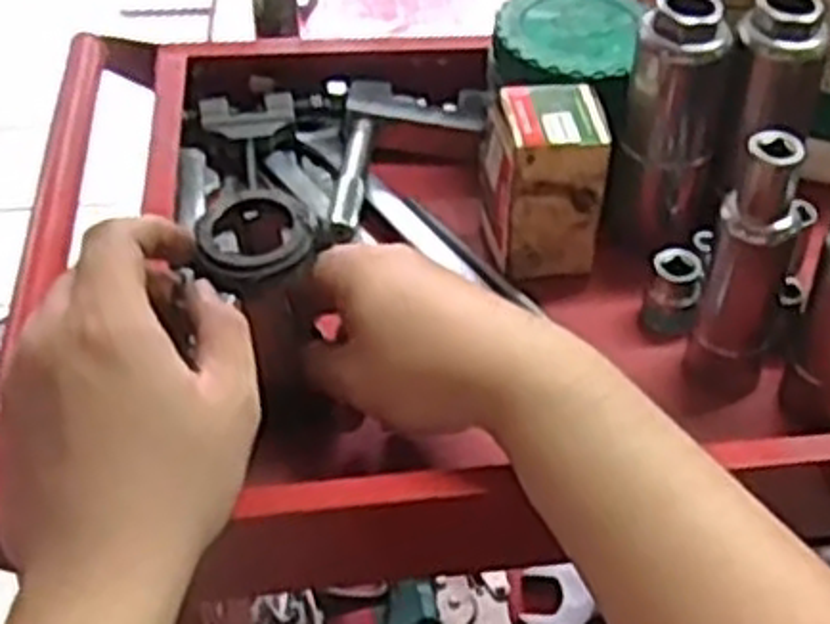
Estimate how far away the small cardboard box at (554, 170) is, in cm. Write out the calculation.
Edge pixels: (545, 84), (545, 277)
Physical size ≈ 10.3 cm
Apparent size = 277 − 84 = 193 px
Focal length ≈ 1160 px
Depth = focal length × physical size / apparent size = 1160 × 10.3 / 193 = 61.9 cm
